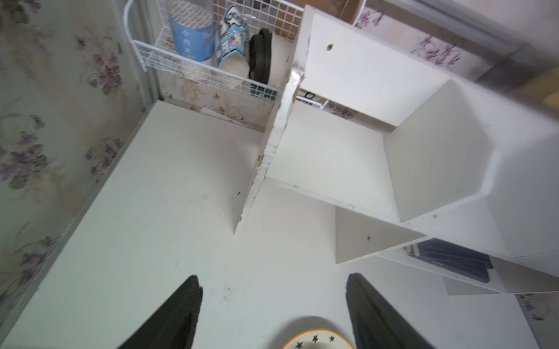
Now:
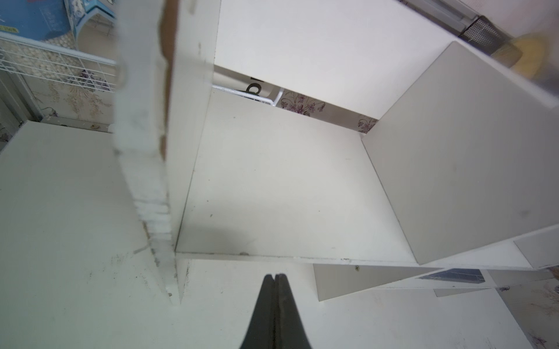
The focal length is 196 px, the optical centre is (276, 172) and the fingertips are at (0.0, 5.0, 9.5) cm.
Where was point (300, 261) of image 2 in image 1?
[323, 199]
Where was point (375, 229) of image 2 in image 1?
[375, 195]
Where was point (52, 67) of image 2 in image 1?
[199, 74]
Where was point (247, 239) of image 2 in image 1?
[297, 177]
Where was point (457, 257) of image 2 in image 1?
[428, 220]
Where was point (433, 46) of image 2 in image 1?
[434, 82]
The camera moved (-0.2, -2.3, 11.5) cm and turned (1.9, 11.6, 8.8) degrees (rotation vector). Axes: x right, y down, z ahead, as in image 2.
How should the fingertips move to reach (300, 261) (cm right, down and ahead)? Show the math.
Same point in image 1: (323, 199)
Lens distortion: small
Corrected for the turn = (323, 199) rotated by (-1.9, -11.6, -8.8) degrees = (287, 200)
Shift in y = 200 - 261 = -61 px
Pixels from centre = 200 - 172 = 28 px
Depth = (focal length × move down - pixels from centre × move ahead) / shift = (196 × (-2.3) - 28 × 11.5) / (-61) = (-450.8 - 322) / (-61) = -772.8 / (-61) = 12.7 cm
Right of the camera ≈ 1.5 cm
Down from the camera ≈ 5.4 cm
From the fingertips = (right, down, depth) - fingertips = (1.5, 5.4, 12.7) - (0.0, 5.0, 9.5) = (1.5, 0.4, 3.2) cm
Between the fingers? no
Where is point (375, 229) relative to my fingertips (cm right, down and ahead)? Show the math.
Same point in image 1: (375, 195)
Lens distortion: small
Corrected for the turn = (375, 195) rotated by (-1.9, -11.6, -8.8) degrees = (332, 188)
Shift in x = 332 - 375 = -43 px
Pixels from centre = 332 - 276 = 56 px
Depth = (focal length × move right - pixels from centre × move ahead) / shift = (196 × (-0.2) - 56 × 11.5) / (-43) = (-39.2 - 644) / (-43) = -683.2 / (-43) = 15.9 cm
Right of the camera ≈ 8.1 cm
Down from the camera ≈ 4.4 cm
From the fingertips = (right, down, depth) - fingertips = (8.1, 4.4, 15.9) - (0.0, 5.0, 9.5) = (8.1, -0.6, 6.4) cm
Between the fingers? no
